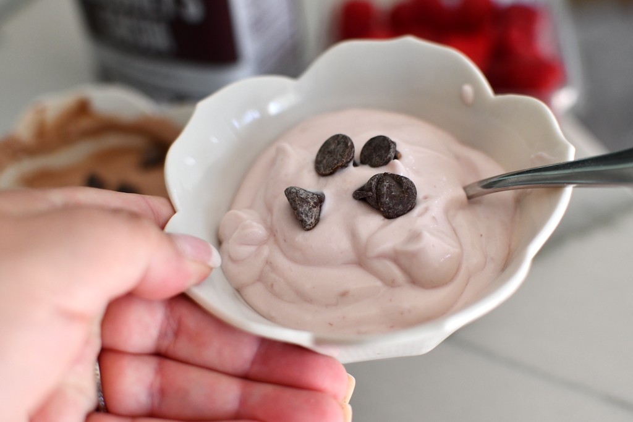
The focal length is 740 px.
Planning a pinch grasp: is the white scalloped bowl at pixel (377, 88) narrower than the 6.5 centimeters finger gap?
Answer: No.
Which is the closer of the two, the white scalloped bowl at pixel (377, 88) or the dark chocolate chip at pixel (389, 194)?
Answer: dark chocolate chip
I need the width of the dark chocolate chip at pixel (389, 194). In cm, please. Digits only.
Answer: 1.1
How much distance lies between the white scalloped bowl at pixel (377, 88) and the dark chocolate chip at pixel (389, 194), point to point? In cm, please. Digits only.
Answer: 5.4
